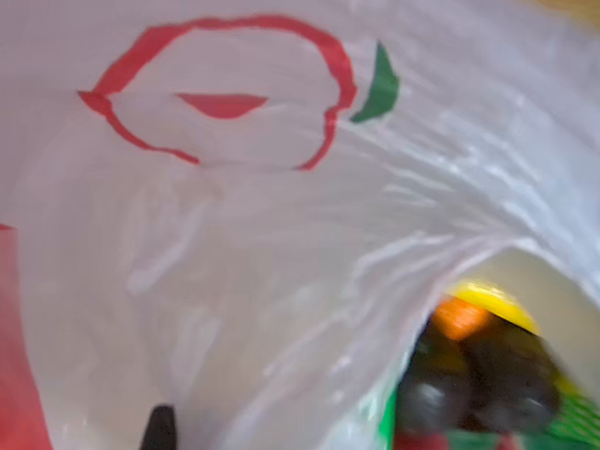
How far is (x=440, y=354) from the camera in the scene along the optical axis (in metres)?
0.348

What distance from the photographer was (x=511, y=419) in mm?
357

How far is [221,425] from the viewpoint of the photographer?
97 millimetres

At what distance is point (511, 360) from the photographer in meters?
0.355

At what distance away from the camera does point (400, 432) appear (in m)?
0.358

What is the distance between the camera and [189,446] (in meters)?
0.085

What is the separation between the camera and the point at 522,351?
14.13 inches

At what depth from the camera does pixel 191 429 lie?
0.286 ft
